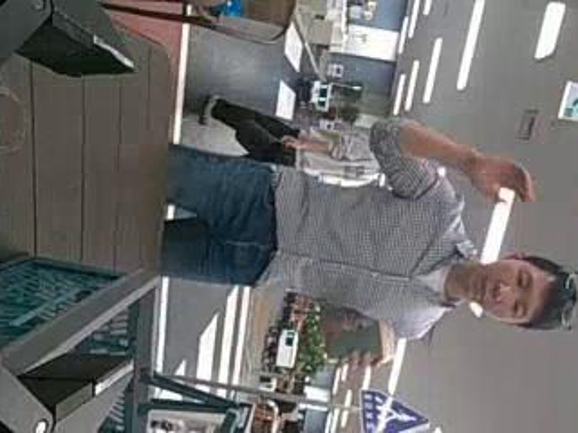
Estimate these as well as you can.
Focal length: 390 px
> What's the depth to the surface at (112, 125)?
60.3 centimeters from the camera.
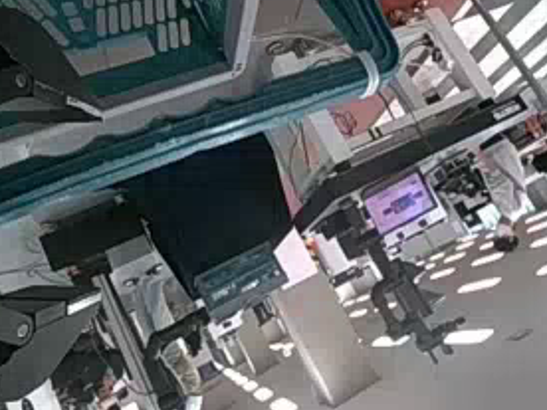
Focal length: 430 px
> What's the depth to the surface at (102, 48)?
33.0 centimeters from the camera.
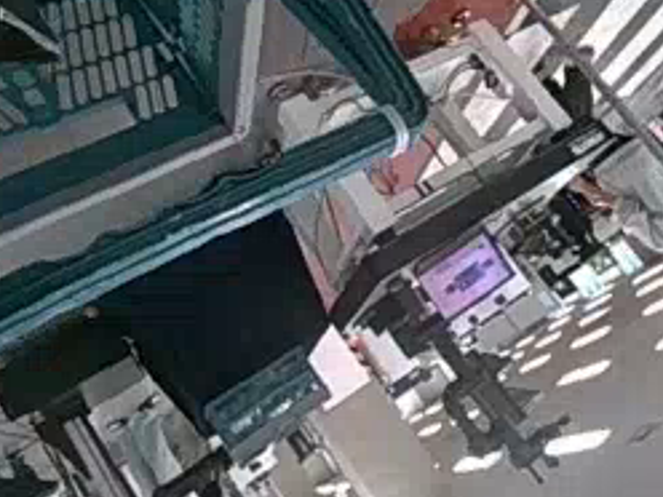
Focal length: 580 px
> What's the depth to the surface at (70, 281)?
16.6 centimeters from the camera.
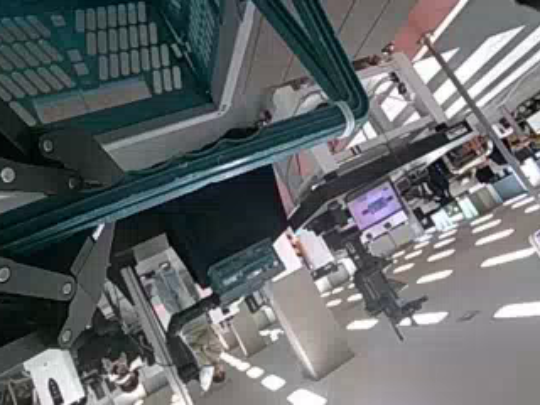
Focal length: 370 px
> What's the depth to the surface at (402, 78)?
239.8 centimeters from the camera.
